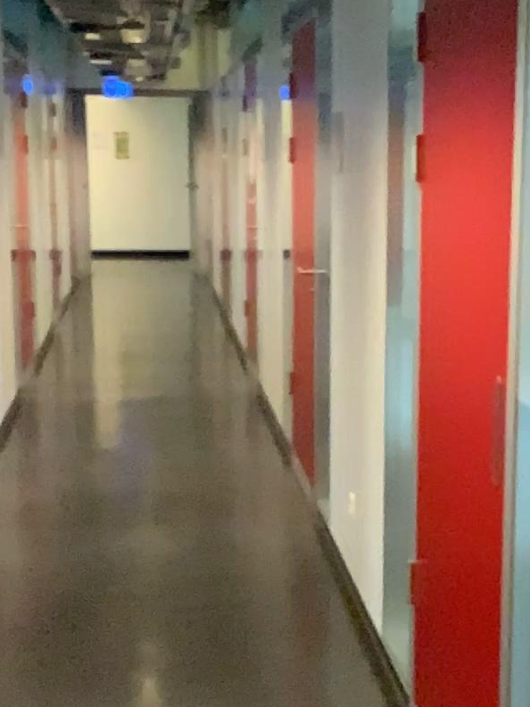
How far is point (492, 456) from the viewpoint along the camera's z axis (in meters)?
3.05

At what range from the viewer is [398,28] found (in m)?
3.93

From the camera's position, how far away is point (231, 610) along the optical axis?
4.93 m

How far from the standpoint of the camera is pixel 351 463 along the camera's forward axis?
15.3 feet

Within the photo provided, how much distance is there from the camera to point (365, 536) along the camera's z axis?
4555 mm

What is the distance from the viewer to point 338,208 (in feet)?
16.0

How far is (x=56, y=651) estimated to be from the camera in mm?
4558

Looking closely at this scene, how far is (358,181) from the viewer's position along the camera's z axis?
4519mm

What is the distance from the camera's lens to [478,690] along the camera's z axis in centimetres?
312
